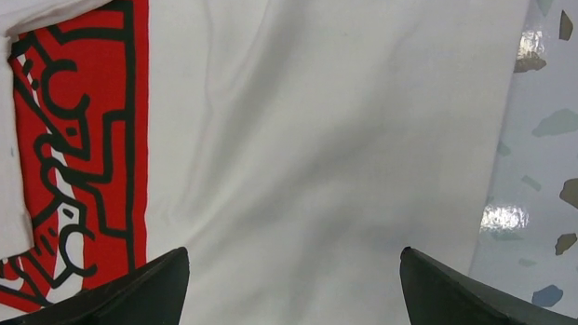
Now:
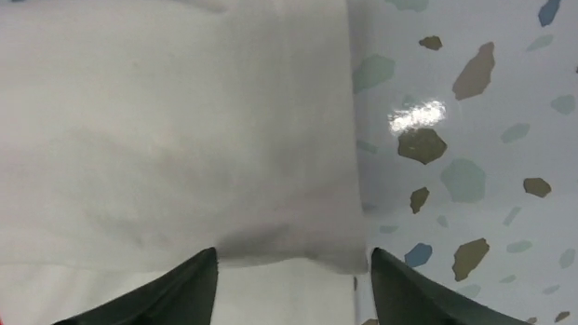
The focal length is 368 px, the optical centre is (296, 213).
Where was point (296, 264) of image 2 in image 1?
hidden
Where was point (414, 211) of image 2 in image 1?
[557, 253]
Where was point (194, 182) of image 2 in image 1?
[372, 173]
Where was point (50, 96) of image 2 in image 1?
[290, 77]
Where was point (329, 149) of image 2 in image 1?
[499, 177]
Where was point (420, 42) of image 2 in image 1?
out of view
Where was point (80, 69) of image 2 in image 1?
[323, 63]
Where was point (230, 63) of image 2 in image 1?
[443, 87]
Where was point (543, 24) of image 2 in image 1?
out of view
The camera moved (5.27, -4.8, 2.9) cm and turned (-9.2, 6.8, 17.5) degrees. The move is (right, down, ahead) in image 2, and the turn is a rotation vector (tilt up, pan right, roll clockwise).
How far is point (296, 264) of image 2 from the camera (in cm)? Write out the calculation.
Match in image 1: hidden, so can't triangulate
Estimated depth ≈ 19.1 cm
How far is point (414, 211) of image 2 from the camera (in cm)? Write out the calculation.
Match in image 1: (557, 253)
Lens distortion: small
Corrected for the turn = (557, 253) rotated by (9.2, -6.8, -17.5) degrees = (491, 125)
Parallax in y = 125 - 211 = -86 px
Pixels from centre = 125 - 213 = -88 px
Depth = (focal length × move down - pixels from centre × move ahead) / parallax = (368 × (-4.8) - (-88) × 2.9) / (-86) = (-1766.4 - (-255.2)) / (-86) = -1511.2 / (-86) = 17.6 cm
